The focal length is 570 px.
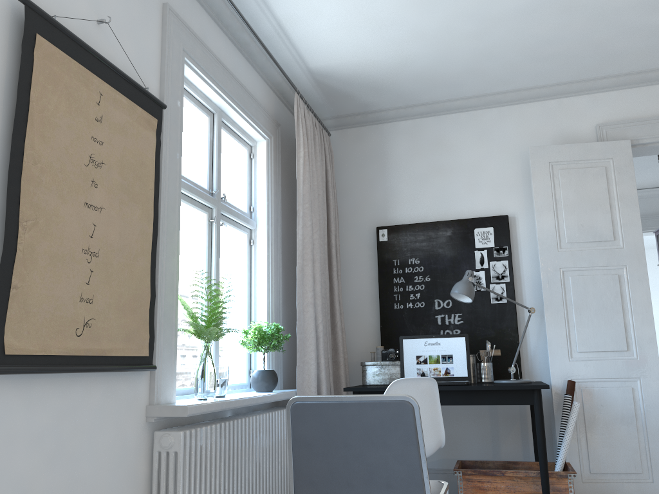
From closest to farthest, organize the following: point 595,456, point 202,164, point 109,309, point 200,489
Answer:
point 109,309, point 200,489, point 202,164, point 595,456

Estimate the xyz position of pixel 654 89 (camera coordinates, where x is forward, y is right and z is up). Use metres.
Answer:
(3.95, 2.25, 1.16)

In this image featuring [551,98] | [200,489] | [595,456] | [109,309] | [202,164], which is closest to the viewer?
[109,309]

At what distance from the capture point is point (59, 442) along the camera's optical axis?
1.80 metres

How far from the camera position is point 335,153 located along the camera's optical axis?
455cm

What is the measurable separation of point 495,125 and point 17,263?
3485mm

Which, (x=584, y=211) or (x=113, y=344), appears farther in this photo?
(x=584, y=211)

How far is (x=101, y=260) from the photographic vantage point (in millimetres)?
2000

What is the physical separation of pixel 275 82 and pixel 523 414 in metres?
2.78

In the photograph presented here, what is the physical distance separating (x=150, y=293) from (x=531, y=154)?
281 cm

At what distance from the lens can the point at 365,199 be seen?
4.41 meters

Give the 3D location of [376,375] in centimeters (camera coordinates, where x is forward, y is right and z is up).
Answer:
(378, 31, -78)

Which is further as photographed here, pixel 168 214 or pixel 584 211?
pixel 584 211

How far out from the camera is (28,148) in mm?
1718

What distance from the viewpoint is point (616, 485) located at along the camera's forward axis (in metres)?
3.49

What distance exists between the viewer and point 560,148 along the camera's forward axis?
3.92 m

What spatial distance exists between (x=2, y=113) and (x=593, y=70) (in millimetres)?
3618

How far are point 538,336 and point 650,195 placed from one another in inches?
148

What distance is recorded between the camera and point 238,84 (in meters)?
3.31

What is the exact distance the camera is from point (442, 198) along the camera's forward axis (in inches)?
167

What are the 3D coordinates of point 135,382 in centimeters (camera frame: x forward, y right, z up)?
(220, -75, -48)

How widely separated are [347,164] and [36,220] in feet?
9.93

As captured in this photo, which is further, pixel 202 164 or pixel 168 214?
pixel 202 164
